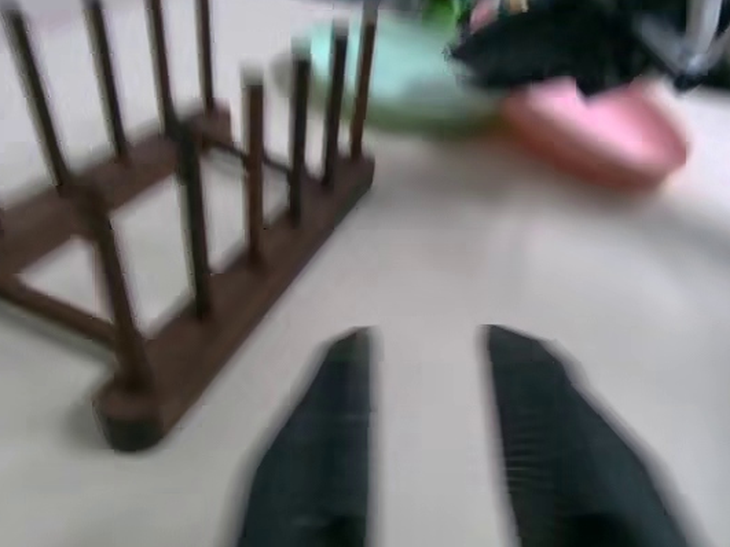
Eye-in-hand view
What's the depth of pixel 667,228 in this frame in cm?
35.0 cm.
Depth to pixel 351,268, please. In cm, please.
27.4 cm.
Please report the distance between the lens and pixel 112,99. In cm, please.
27.4 cm.
